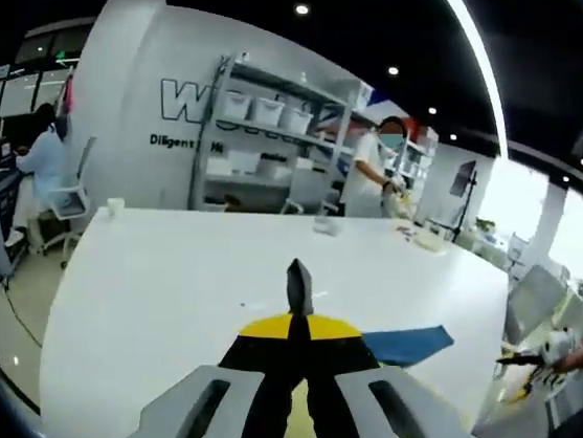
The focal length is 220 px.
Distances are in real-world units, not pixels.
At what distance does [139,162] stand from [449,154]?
6.444 m

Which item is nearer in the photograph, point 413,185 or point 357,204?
point 357,204

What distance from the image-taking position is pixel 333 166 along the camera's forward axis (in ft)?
8.488

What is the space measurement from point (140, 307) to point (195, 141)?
2297 millimetres

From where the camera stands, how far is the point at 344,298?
0.603 metres

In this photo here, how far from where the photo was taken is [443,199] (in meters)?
4.486

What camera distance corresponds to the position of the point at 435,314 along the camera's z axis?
1.885ft

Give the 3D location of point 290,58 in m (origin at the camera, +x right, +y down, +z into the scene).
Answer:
(-0.043, -2.128, 2.393)

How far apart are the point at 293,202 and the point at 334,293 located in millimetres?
1801

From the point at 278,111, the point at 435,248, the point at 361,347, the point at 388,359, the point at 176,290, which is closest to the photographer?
the point at 361,347

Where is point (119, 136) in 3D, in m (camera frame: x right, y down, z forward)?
(-1.836, -0.847, 1.709)

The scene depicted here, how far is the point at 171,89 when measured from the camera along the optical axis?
6.054ft

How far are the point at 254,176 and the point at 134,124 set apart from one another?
1.503m

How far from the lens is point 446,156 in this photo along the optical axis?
15.139 feet

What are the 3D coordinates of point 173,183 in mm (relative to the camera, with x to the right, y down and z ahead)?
(-1364, -393, 2278)

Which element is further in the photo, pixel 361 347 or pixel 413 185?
pixel 413 185

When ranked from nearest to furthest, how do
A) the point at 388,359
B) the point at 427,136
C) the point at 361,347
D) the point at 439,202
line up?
1. the point at 361,347
2. the point at 388,359
3. the point at 427,136
4. the point at 439,202

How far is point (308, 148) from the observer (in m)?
3.044

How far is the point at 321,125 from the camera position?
3.017 m

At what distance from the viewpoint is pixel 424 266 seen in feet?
3.120

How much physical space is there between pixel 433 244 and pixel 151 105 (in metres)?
2.913

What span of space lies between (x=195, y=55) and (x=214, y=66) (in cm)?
28.1

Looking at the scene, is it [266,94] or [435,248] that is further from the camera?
[266,94]
